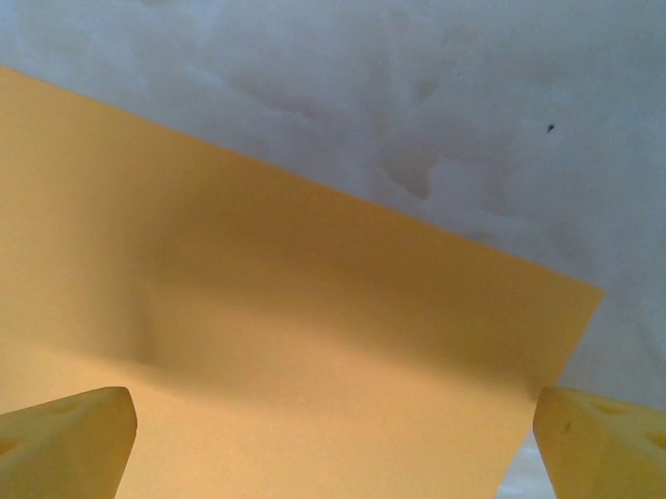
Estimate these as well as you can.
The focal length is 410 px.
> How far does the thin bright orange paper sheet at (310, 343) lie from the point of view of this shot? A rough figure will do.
roughly 4 inches
